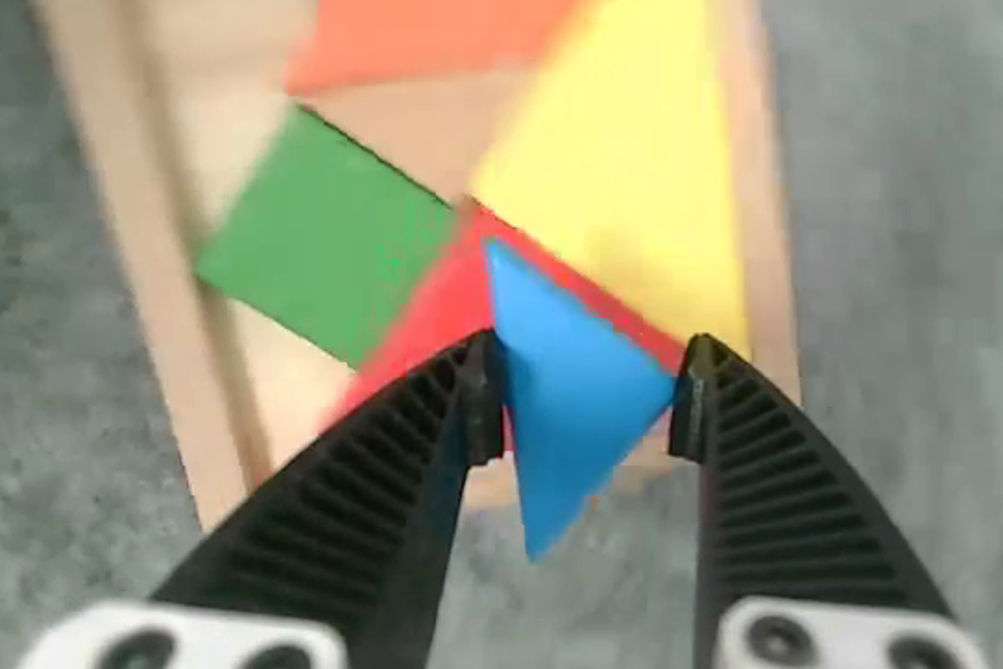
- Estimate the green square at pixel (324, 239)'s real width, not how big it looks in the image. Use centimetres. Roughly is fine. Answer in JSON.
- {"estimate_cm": 4}
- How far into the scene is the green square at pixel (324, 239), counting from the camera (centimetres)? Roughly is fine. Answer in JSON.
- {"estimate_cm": 15}
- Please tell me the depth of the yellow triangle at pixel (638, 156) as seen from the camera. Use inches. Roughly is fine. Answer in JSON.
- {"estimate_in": 6}
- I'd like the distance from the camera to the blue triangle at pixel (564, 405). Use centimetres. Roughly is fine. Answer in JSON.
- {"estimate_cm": 14}
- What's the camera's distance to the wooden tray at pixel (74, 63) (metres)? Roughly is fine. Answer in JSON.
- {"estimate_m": 0.14}
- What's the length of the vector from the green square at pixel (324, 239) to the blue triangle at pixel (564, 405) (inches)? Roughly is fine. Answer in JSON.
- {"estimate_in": 2}
